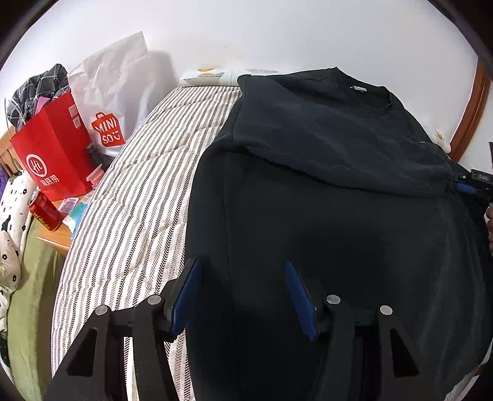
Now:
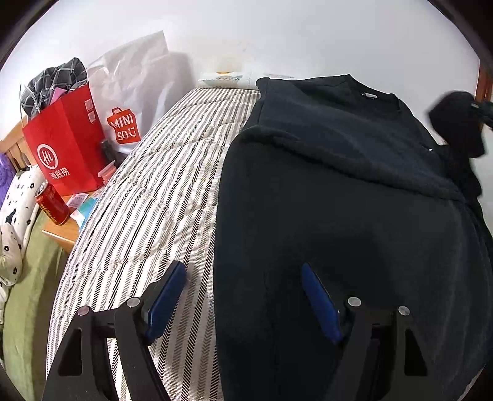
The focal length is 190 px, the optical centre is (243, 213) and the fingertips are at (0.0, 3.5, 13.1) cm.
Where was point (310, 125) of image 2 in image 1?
[289, 130]
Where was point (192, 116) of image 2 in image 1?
[170, 121]
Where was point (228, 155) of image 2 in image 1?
[198, 169]
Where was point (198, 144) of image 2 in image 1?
[174, 153]
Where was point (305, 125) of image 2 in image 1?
[284, 130]
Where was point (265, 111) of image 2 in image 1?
[241, 116]
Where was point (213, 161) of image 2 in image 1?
[187, 173]
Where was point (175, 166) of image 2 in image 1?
[150, 179]
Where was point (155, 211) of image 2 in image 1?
[132, 229]
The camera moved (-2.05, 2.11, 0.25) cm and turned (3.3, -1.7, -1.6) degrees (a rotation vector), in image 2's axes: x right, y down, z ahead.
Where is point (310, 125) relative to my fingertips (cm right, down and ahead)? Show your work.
Same point in image 1: (289, 130)
Lens distortion: too large to triangulate
Depth ≈ 19.1 cm
Right of the camera ≈ 7.7 cm
Down from the camera ≈ -10.0 cm
From the fingertips = (right, down, depth) - fingertips = (7.7, -10.0, 19.1) - (0.0, 3.5, 13.1) = (7.7, -13.5, 6.0) cm
Would closing now pinch that exact spot? no
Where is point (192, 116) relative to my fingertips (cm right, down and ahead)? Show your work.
Same point in image 1: (170, 121)
Lens distortion: noticeable, but triangulation still works here
Corrected for the turn = (170, 121) rotated by (-3.3, 1.7, 1.6) degrees = (181, 133)
Shift in y = 133 - 116 = 17 px
Pixels from centre = 133 - 213 = -80 px
Depth = (focal length × move down - pixels from centre × move ahead) / shift = (190 × 2.11 - (-80) × 0.25) / 17 = (400.9 - (-20)) / 17 = 420.9 / 17 = 24.8 cm
Right of the camera ≈ -7.5 cm
Down from the camera ≈ -14.4 cm
From the fingertips = (right, down, depth) - fingertips = (-7.5, -14.4, 24.8) - (0.0, 3.5, 13.1) = (-7.5, -17.9, 11.7) cm
Would closing now pinch that exact spot? no
